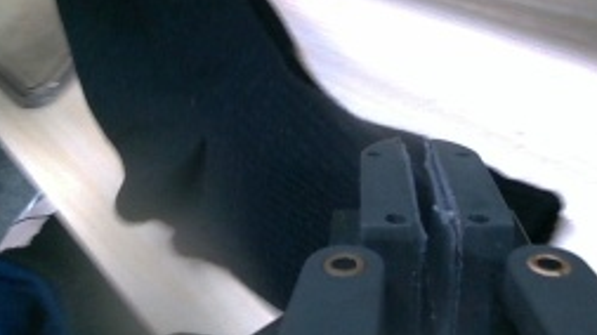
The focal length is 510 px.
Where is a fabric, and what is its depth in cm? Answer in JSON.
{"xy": [237, 142], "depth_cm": 21.2}
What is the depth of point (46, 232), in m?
0.385
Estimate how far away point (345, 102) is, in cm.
21.5
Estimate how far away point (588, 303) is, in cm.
6.2
